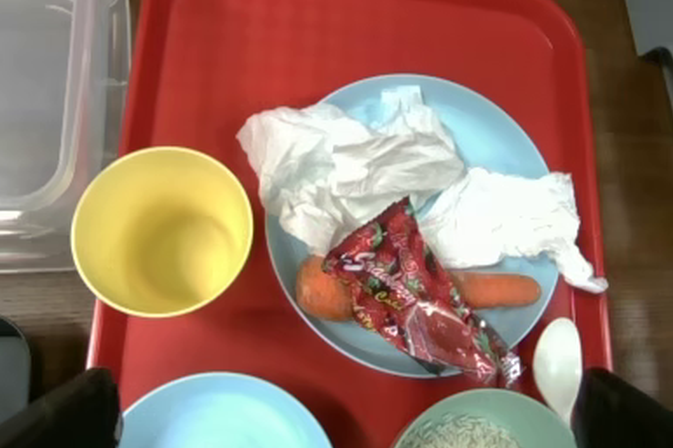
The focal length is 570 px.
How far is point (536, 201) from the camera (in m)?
0.343
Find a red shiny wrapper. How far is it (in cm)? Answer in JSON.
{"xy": [412, 309], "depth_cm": 30.6}
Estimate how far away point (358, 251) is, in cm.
28.5
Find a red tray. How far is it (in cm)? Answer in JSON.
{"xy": [272, 23], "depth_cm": 37.5}
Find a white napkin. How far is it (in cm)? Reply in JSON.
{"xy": [339, 166], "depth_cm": 30.8}
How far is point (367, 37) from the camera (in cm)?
38.6
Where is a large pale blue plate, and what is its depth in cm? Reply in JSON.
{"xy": [497, 149], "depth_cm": 37.0}
